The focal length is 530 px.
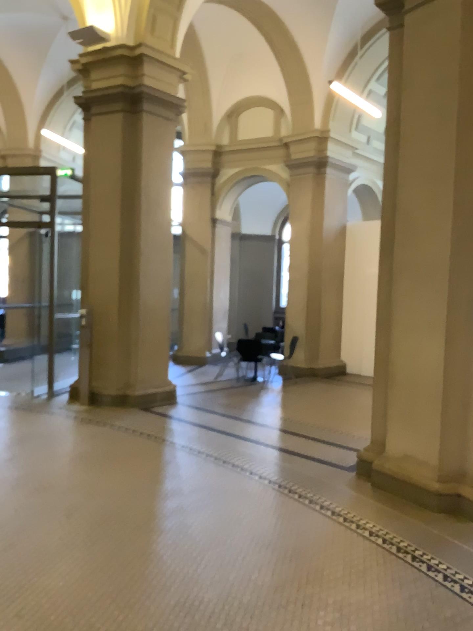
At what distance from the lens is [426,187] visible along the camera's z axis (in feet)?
13.5

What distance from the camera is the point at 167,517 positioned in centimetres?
370

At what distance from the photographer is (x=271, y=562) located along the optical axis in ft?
10.4

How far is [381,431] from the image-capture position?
4492 mm

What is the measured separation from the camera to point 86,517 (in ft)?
12.0

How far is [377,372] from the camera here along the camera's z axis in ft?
14.7

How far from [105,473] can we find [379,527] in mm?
2263

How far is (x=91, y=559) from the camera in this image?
3.11 metres

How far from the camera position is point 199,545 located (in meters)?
3.33

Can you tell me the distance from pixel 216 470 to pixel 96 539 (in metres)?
1.51

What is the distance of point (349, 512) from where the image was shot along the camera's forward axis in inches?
153

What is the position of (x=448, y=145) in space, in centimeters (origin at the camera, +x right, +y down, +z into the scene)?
(158, -121, 395)

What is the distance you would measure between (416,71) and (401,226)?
1.22 m

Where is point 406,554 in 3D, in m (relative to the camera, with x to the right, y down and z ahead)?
(1.06, 1.53, 3.31)

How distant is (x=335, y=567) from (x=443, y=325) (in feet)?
6.07

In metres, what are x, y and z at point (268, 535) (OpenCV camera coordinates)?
(0.22, 1.49, 3.51)
